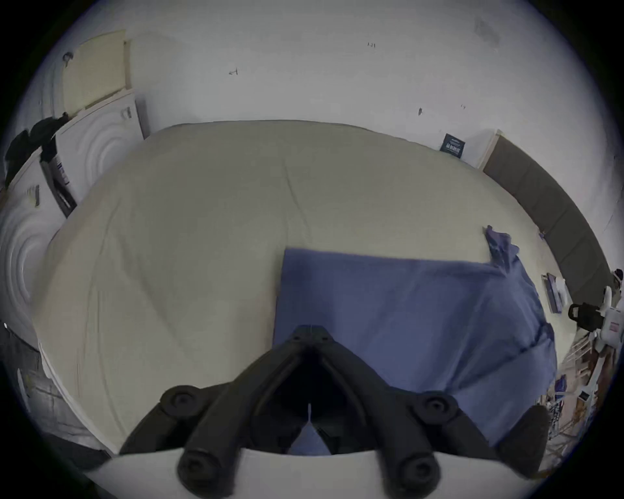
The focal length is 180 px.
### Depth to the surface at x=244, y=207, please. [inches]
11.2 in

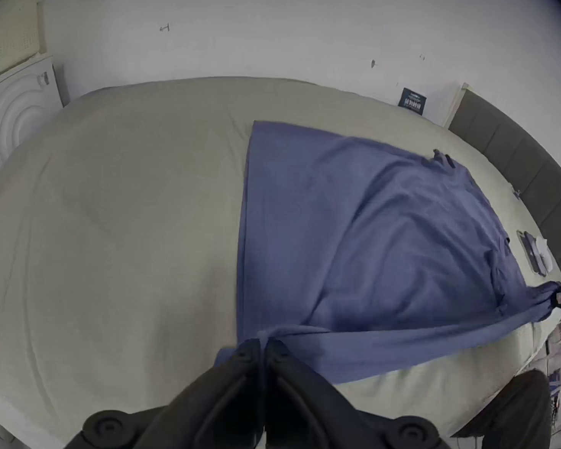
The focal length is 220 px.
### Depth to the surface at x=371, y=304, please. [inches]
7.6 in

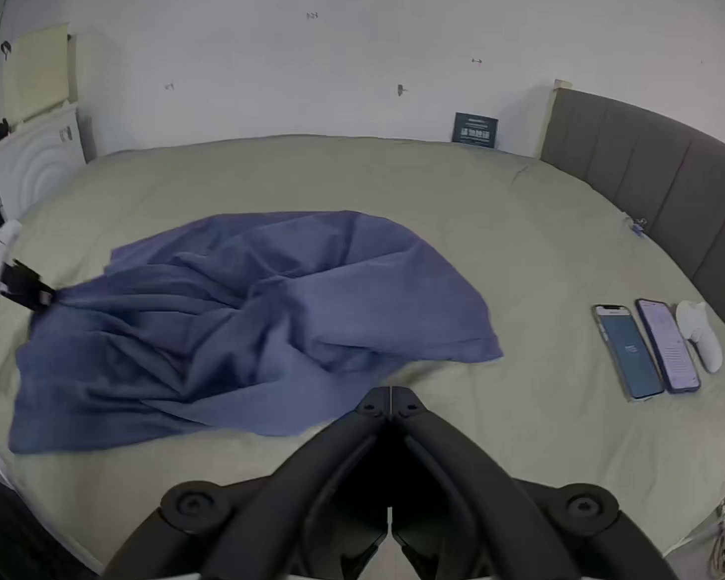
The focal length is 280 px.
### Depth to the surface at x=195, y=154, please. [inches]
30.1 in

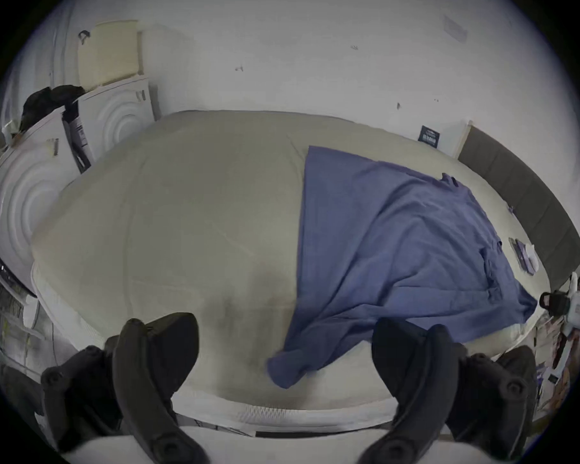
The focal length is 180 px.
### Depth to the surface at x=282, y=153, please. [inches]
16.7 in

